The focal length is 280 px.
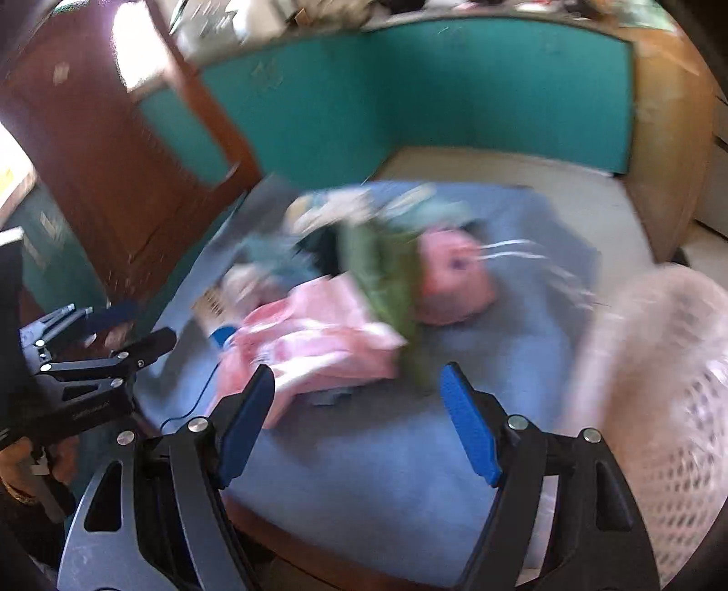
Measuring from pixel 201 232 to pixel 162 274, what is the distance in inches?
3.20

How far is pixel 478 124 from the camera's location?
3.622ft

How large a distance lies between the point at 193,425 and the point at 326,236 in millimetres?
161

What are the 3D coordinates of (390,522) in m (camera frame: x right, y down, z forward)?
(0.018, 0.132, 0.123)

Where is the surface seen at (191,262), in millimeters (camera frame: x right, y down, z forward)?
(-267, -52, 385)

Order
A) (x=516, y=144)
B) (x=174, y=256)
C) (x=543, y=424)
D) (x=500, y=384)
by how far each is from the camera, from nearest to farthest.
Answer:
(x=543, y=424) → (x=500, y=384) → (x=174, y=256) → (x=516, y=144)

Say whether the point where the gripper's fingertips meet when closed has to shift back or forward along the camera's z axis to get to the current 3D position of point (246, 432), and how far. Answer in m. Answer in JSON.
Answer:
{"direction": "back", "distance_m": 0.048}

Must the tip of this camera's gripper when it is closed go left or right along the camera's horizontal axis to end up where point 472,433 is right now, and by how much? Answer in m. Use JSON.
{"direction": "right", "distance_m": 0.036}

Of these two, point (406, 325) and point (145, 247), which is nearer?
point (406, 325)

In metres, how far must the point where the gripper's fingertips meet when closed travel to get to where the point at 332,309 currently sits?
0.06

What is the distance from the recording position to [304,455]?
16.9cm

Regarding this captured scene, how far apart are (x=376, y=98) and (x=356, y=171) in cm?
44.0

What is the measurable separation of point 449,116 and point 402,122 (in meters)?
0.26

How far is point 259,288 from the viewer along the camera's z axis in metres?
0.23

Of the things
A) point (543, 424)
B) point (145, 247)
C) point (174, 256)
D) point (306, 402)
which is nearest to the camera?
point (543, 424)

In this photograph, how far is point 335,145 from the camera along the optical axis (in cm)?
99.0

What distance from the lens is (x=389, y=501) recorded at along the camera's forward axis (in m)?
0.13

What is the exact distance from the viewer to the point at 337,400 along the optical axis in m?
0.19

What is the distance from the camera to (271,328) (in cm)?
18.5

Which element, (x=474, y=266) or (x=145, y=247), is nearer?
(x=474, y=266)

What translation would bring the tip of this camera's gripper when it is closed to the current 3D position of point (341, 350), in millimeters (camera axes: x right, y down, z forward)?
(-11, -6, 26)

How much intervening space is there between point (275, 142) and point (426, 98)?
0.86m

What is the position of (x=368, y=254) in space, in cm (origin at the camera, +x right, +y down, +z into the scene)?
(0.5, -2.4, 16.6)

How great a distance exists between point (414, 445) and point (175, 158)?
1.357ft

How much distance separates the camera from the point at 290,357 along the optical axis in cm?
17.0

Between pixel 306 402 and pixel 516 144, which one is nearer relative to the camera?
pixel 306 402

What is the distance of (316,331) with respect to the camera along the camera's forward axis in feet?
0.56
